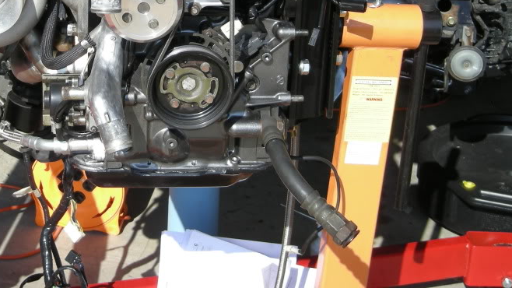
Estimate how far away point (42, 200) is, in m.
2.04
